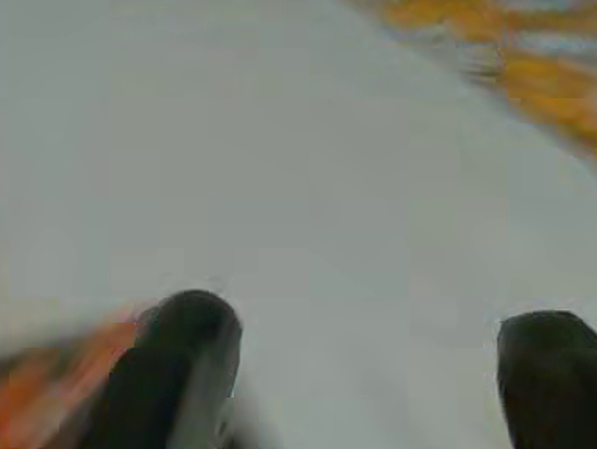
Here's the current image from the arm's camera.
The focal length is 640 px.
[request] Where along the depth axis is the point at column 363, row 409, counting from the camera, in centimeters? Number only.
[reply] 32.2
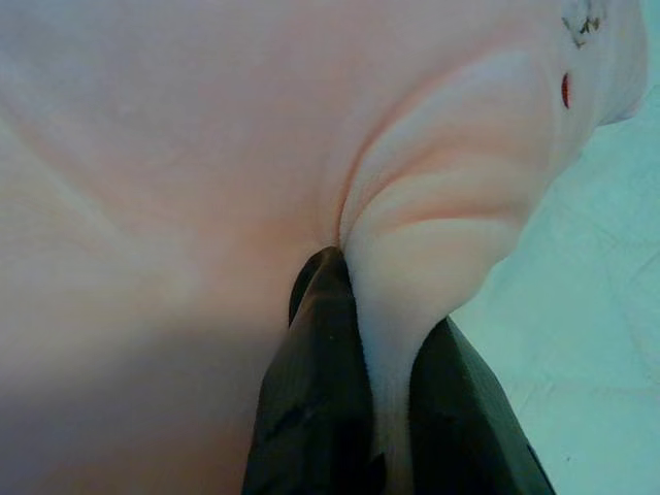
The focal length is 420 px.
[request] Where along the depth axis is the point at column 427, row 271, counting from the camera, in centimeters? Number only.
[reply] 6.8
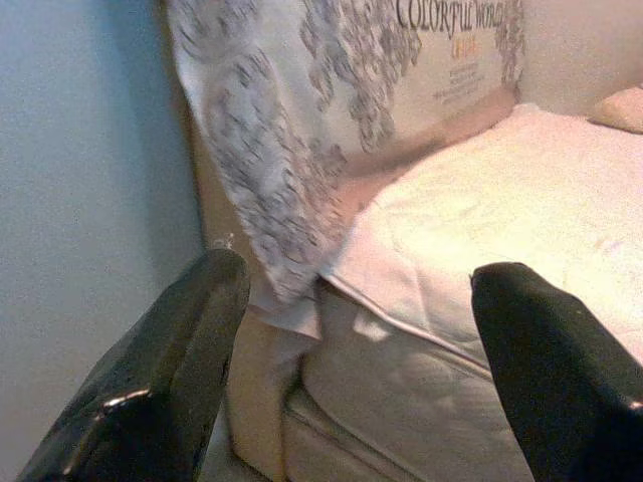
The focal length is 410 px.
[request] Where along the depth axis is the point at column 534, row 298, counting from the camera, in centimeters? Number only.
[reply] 7.9
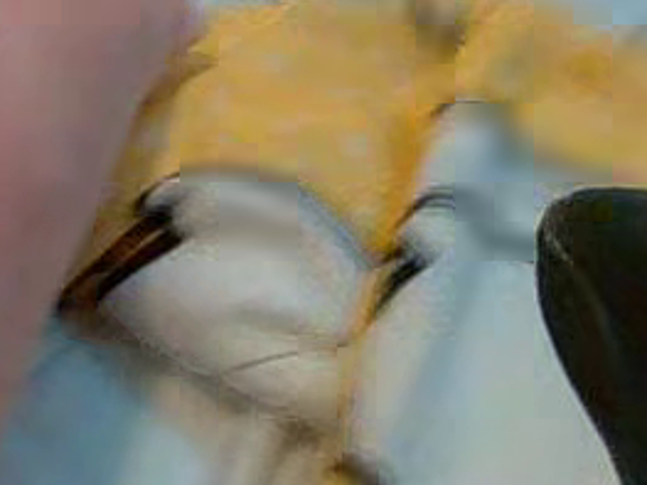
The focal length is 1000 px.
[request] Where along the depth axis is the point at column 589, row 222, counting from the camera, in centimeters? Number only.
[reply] 10.4
